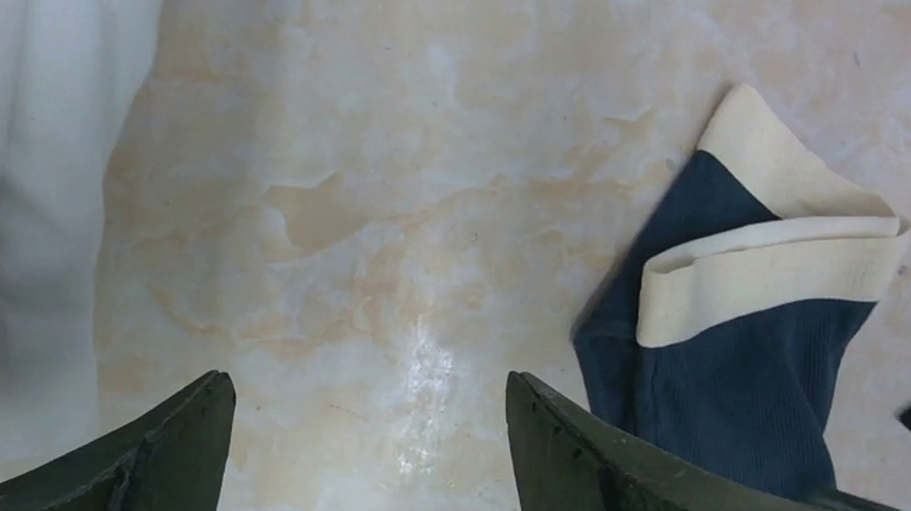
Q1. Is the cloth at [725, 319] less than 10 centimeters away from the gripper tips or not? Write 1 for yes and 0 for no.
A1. 0

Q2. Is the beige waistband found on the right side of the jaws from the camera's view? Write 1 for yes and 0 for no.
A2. 1

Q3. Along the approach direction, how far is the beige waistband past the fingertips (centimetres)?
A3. 12.3 centimeters

